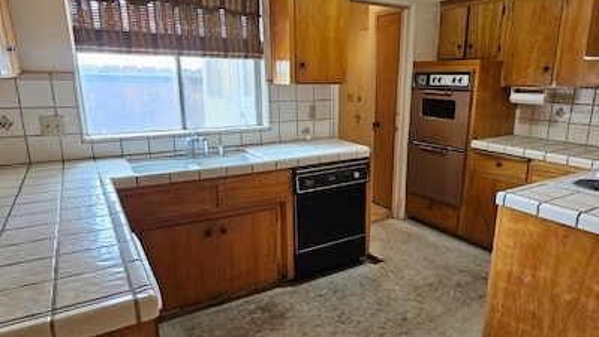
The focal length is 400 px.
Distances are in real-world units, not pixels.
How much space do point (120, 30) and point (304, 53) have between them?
1.10m

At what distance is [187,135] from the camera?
2738mm

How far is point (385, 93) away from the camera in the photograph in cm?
395

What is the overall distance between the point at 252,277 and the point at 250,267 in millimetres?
78

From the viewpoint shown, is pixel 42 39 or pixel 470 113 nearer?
pixel 42 39

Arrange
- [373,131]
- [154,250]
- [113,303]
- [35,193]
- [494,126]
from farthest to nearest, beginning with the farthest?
[373,131] → [494,126] → [154,250] → [35,193] → [113,303]

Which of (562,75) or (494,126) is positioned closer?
(562,75)

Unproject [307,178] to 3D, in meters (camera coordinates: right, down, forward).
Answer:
(0.07, 0.07, 2.55)

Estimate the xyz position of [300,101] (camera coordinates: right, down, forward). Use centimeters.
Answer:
(2, -52, 307)

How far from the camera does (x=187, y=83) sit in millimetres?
2776

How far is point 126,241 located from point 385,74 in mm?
3233

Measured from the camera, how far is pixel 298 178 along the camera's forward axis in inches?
99.3

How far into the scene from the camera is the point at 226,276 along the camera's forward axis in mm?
2496

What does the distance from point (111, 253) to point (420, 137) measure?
9.82ft

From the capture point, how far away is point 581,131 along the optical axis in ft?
9.55

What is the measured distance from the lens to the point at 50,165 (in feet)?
7.61

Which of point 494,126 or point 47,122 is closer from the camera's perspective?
point 47,122

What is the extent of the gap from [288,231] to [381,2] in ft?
6.89

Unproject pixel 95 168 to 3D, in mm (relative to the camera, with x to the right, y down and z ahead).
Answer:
(-1088, 4, 2253)

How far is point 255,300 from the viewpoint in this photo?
2.53 metres

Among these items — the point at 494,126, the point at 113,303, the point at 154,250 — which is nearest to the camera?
the point at 113,303

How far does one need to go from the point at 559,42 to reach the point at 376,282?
217 centimetres

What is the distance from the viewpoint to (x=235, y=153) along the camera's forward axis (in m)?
2.73
